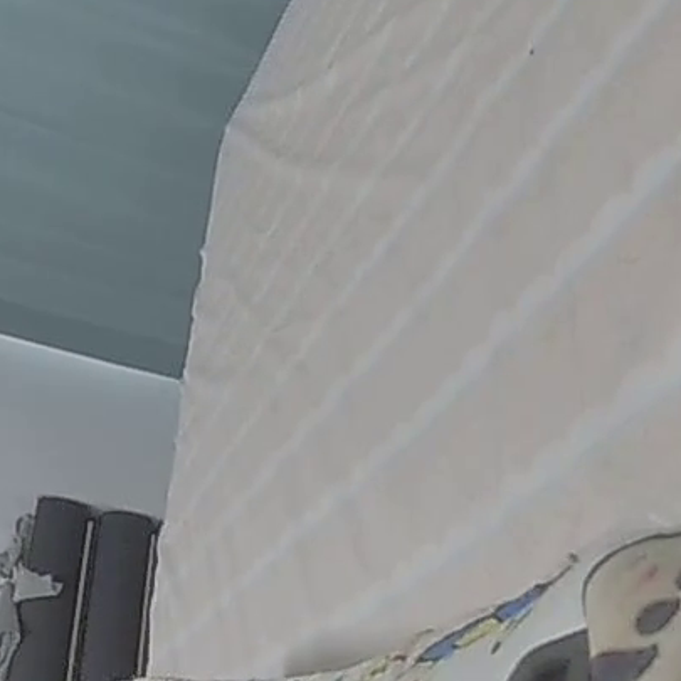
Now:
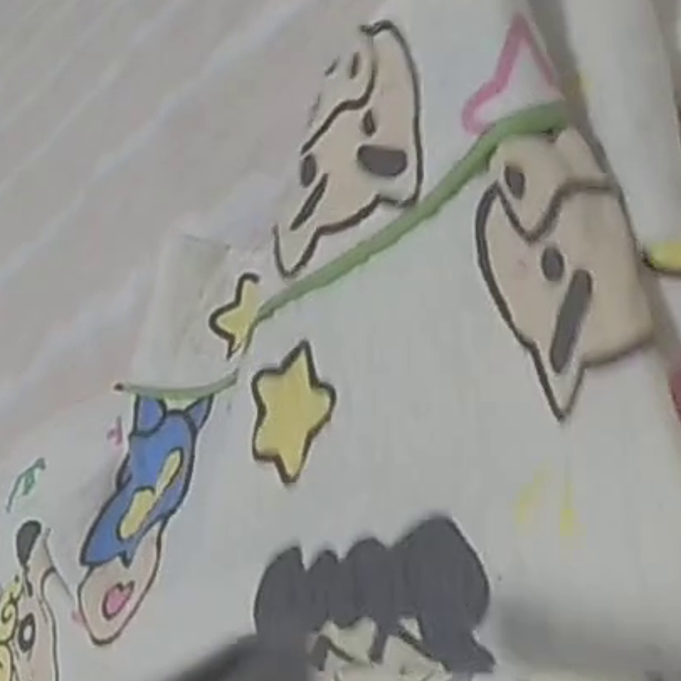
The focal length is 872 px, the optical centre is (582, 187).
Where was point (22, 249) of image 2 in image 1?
[433, 558]
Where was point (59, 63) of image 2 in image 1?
[395, 330]
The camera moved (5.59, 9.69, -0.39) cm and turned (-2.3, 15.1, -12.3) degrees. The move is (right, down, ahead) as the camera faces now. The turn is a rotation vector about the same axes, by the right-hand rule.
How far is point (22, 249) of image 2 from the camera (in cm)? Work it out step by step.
Same point in image 1: (433, 558)
Lens distortion: too large to triangulate
Depth ≈ 35.2 cm
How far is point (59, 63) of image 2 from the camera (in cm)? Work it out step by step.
Same point in image 1: (395, 330)
Lens distortion: too large to triangulate
Depth ≈ 45.8 cm
